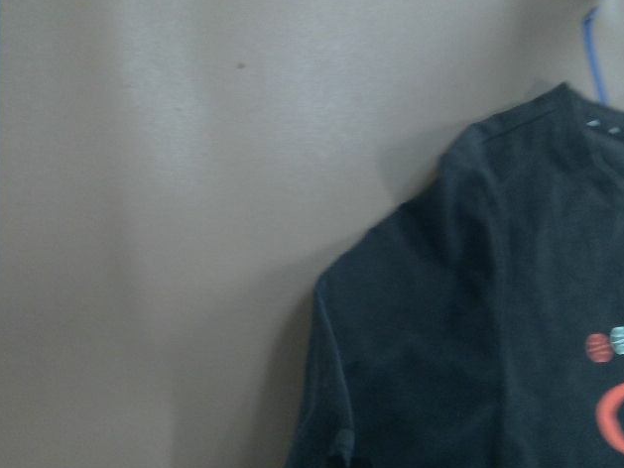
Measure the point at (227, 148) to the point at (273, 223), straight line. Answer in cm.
5.2
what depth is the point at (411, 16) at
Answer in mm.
358
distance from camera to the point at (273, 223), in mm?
278
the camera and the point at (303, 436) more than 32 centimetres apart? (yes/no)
No
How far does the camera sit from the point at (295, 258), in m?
0.280
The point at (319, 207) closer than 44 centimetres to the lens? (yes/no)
Yes
